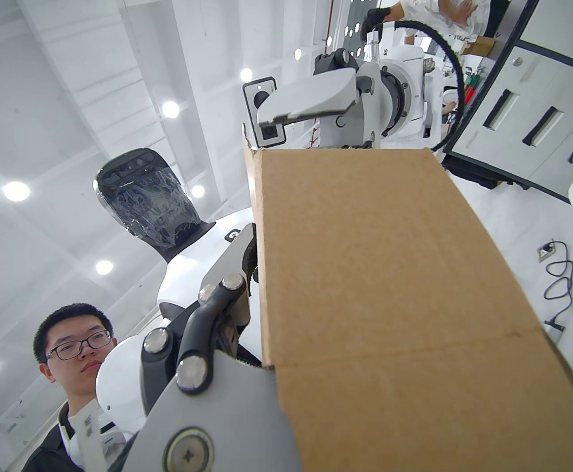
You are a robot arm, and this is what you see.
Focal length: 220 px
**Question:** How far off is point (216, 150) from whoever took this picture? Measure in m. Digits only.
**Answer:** 4.45

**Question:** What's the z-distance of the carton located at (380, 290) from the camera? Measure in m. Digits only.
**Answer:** 0.07

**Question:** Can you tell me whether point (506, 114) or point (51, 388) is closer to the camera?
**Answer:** point (506, 114)

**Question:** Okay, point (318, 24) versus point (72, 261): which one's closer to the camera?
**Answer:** point (72, 261)

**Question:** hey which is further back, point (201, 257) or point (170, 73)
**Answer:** point (170, 73)

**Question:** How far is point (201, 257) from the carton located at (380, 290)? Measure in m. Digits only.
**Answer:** 0.35

